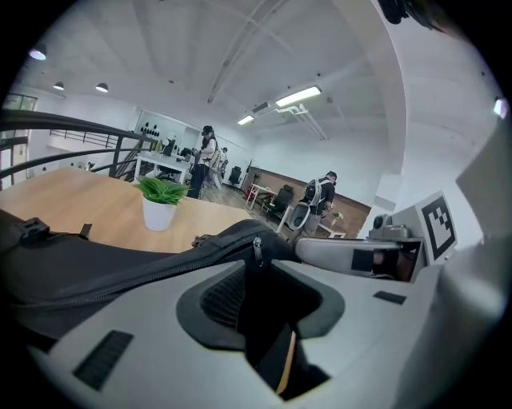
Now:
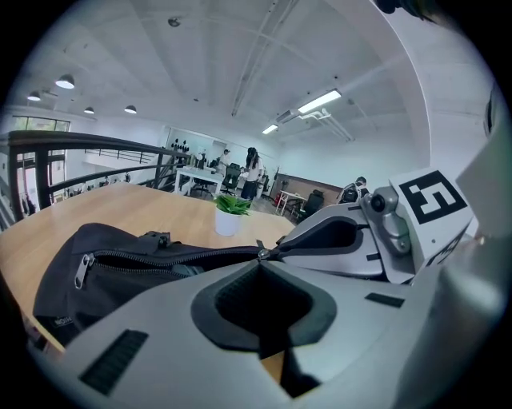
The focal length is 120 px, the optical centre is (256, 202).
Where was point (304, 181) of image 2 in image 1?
[275, 176]
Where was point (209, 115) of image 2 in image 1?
[184, 99]
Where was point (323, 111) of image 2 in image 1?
[300, 106]
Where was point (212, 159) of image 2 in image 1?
[184, 147]
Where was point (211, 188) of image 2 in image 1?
[177, 178]
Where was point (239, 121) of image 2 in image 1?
[215, 109]
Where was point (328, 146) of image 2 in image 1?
[302, 143]
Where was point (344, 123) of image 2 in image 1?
[320, 121]
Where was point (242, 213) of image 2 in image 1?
[170, 202]
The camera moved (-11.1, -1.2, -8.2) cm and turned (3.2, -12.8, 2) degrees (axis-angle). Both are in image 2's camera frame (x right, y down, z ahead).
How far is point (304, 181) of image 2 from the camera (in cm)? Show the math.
In image 1: (275, 176)
Lens distortion: small
With the camera's turn undone = (275, 176) rotated by (-3.2, 12.8, -2) degrees = (303, 180)
Disparity in x = 303 - 304 = -1 px, too small to triangulate
Estimated depth: about 396.6 cm
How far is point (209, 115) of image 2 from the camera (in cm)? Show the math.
In image 1: (184, 99)
Lens distortion: too large to triangulate
Estimated depth: about 453.5 cm
